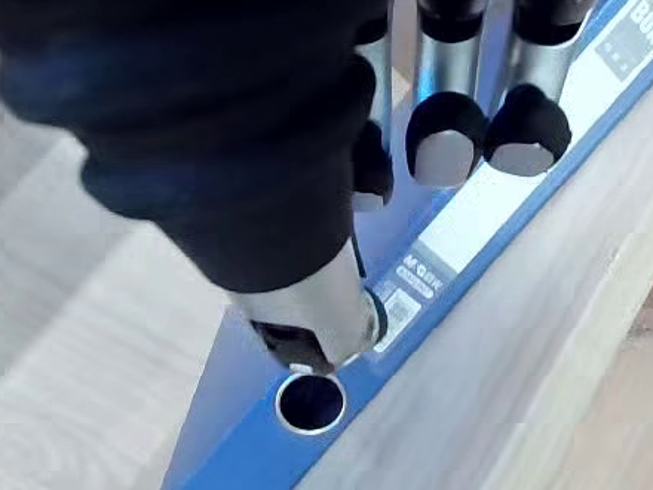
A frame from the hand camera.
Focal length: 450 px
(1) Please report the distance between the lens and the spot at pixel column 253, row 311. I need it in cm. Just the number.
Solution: 8.6
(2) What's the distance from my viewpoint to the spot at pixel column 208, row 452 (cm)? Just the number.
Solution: 17.7
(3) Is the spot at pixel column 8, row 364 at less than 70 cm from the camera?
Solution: yes
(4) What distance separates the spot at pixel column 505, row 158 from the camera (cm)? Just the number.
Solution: 11.5
